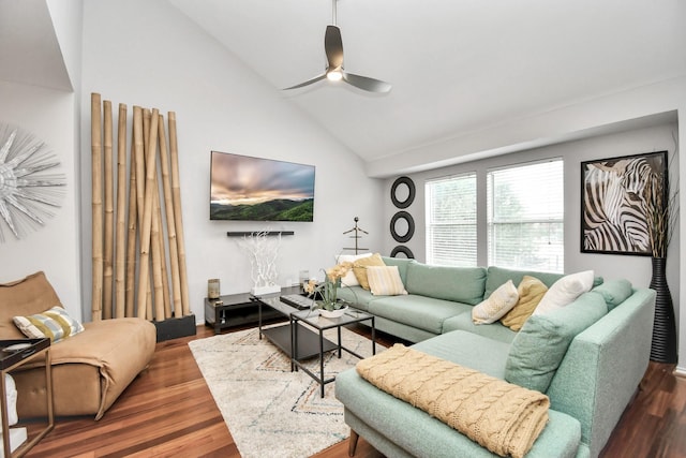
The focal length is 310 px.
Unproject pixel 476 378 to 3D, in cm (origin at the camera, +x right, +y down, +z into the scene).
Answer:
(63, 70, 147)

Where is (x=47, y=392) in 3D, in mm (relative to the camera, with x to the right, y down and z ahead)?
(-1827, 1008, 1935)

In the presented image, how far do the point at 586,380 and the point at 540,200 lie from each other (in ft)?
9.78

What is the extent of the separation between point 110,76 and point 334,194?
3227 mm

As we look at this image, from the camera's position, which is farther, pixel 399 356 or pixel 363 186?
pixel 363 186

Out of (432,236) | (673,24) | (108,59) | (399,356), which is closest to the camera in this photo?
(399,356)

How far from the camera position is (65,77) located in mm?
2467

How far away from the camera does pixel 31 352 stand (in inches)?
69.2

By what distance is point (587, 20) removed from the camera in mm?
2391

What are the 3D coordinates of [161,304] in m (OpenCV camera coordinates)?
(-2.03, 0.84, 3.49)

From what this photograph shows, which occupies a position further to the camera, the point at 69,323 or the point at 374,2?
the point at 374,2

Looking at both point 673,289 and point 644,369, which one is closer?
point 644,369

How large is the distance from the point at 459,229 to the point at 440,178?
0.85 meters

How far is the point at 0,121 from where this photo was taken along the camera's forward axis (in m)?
2.53

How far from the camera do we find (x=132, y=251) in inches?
134

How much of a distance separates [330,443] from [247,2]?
13.6 feet

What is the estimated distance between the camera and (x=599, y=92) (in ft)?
9.57

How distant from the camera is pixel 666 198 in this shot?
113 inches

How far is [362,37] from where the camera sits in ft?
10.7

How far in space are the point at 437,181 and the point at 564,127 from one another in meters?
1.97

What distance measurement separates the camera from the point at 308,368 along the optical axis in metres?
2.68

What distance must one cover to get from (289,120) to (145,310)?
3.18 metres

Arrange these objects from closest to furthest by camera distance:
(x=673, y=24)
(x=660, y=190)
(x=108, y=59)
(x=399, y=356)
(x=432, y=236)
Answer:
1. (x=399, y=356)
2. (x=673, y=24)
3. (x=660, y=190)
4. (x=108, y=59)
5. (x=432, y=236)
